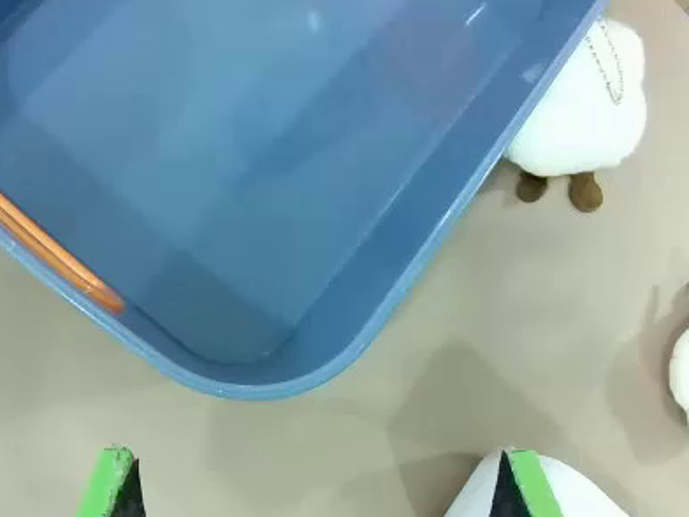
**What's the length of the vector from pixel (23,312) to pixel (674,206) (inches)? Just the number.**
13

**Does pixel (580,512) or pixel (419,131) sit farther from the camera?**
pixel (419,131)

**Can you estimate how far pixel (11,484) is from pixel (427,4) (inches)? Just the number.**
11

